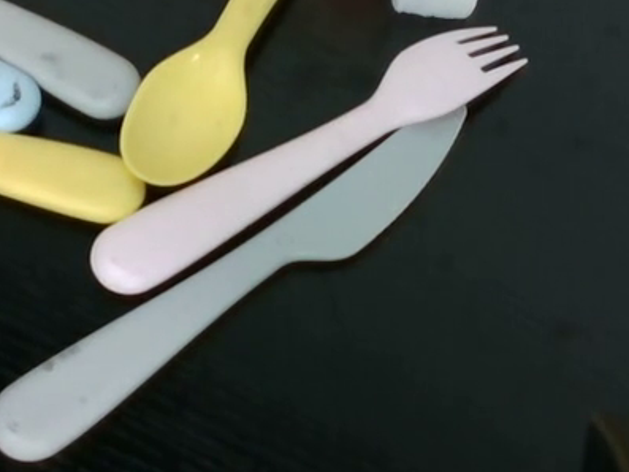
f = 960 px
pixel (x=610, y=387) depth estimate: 11.1 in
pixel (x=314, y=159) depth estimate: 11.5 in
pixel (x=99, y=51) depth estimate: 11.6 in
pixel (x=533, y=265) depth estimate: 11.6 in
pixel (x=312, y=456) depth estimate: 10.2 in
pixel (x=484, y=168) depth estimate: 12.0 in
